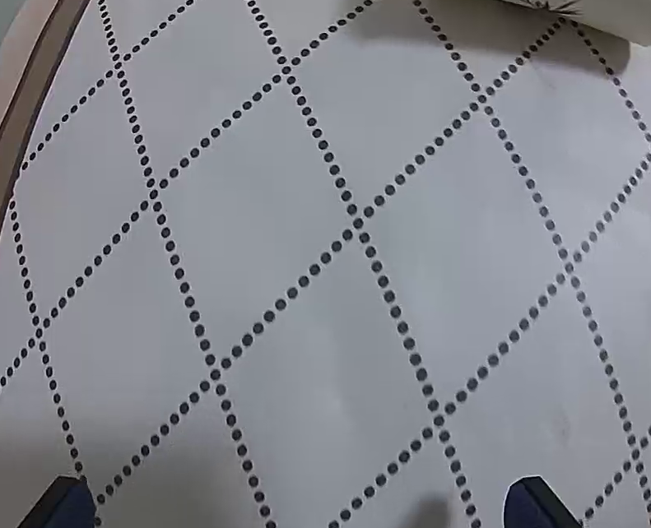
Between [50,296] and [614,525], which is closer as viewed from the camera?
[614,525]

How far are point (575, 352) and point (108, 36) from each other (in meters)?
0.21

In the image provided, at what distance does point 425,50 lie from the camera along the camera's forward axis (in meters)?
0.17

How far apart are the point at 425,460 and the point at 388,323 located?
4.2 centimetres

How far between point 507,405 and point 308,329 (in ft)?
0.21

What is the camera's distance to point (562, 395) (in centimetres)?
13.8

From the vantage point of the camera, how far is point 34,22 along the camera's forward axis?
0.19 m

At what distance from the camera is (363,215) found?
0.16 meters

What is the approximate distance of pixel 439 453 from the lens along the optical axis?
137 mm

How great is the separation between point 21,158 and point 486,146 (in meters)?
0.17

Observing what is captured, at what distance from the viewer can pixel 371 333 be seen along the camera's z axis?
0.15m

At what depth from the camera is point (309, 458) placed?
139 millimetres

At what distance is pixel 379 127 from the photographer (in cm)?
16.2

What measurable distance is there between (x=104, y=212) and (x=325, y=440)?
10.7cm

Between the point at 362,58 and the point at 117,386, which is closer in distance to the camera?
the point at 117,386

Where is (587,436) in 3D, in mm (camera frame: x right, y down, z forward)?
(82, 50, 134)

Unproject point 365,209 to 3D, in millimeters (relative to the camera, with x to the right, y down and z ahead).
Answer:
(13, -17, 156)

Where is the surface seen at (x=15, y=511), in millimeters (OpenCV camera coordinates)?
(-113, 87, 141)

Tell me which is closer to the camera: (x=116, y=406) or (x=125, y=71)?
(x=116, y=406)

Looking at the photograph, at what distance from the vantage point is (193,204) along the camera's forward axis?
0.529ft

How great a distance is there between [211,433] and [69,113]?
0.14 meters
